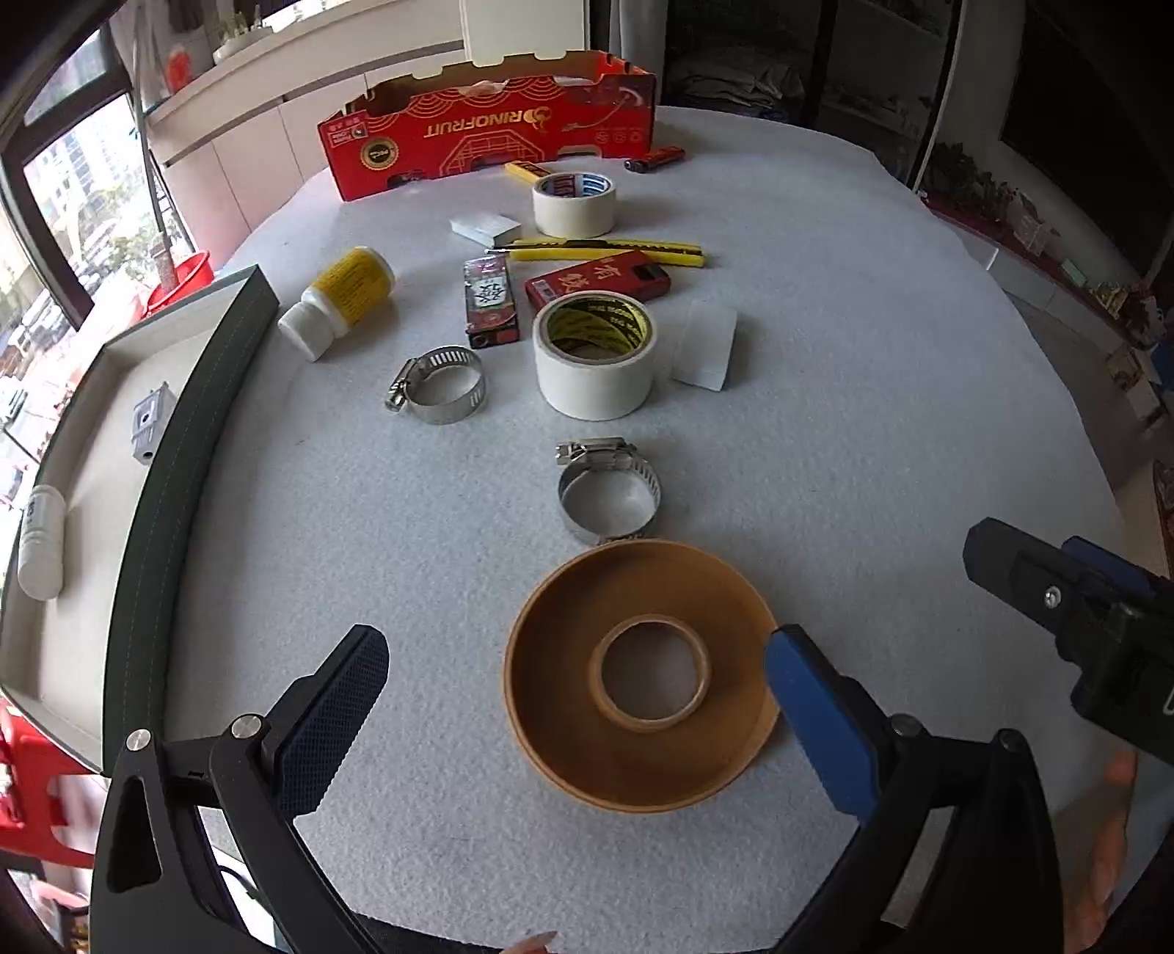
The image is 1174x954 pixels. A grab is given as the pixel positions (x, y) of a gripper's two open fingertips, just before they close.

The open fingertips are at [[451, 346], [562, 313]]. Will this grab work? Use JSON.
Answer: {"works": false, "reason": "blocked"}

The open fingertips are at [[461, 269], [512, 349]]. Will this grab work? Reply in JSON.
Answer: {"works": true}

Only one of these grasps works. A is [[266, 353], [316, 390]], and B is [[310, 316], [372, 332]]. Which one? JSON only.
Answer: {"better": "B", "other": "slips"}

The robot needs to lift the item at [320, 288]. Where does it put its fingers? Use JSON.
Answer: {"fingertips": [[286, 343], [318, 370]]}

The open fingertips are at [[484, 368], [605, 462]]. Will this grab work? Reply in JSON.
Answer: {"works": false, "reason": "slips"}

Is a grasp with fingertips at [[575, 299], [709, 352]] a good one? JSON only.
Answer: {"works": false, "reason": "slips"}

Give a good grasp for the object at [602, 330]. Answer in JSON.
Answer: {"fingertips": [[511, 365], [677, 368]]}

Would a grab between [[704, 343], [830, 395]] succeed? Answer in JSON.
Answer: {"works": false, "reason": "finger_hits_object"}

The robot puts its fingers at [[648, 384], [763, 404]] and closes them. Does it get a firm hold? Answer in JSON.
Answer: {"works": false, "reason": "slips"}

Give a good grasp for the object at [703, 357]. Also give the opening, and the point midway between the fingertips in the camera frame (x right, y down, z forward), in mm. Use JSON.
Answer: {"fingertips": [[643, 319], [770, 368]], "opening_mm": 64, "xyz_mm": [60, -74, 195]}

